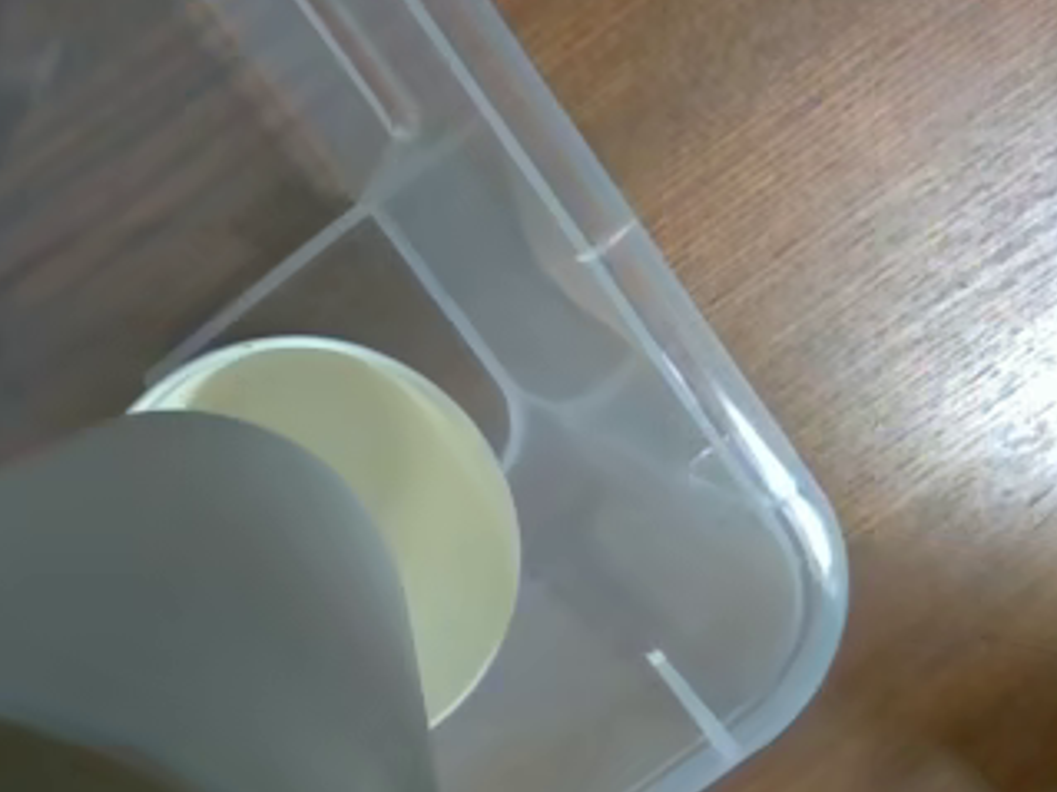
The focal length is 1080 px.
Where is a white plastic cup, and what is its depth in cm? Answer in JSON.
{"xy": [313, 389], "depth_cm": 26.5}
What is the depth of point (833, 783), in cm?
32.2
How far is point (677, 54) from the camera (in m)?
0.264
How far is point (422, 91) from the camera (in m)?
0.258
